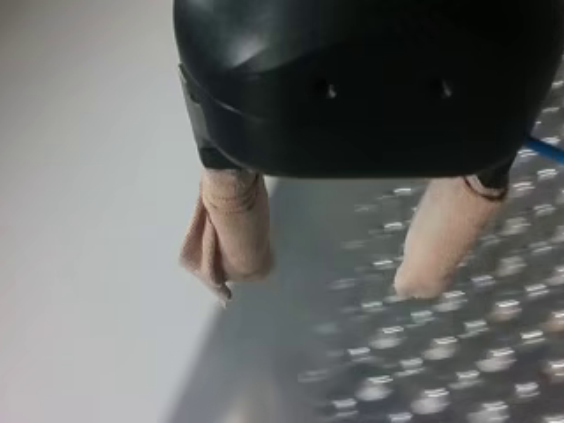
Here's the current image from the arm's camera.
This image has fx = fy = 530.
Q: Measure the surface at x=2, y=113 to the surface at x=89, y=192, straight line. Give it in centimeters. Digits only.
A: 10.2
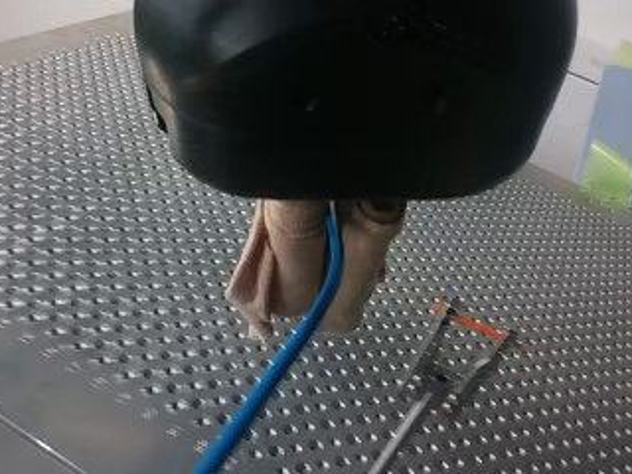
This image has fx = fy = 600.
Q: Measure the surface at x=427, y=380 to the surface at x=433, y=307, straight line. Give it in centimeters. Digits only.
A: 24.4
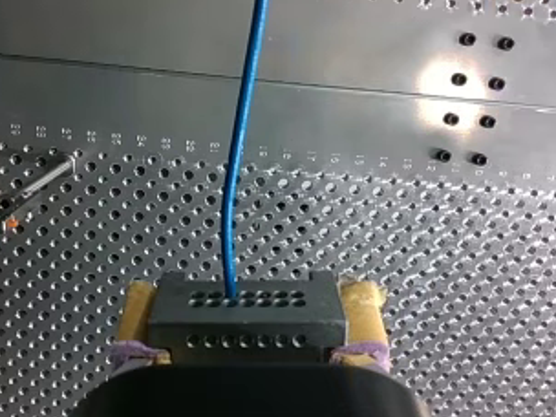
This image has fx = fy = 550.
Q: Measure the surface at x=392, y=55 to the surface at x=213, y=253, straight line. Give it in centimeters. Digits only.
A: 21.7
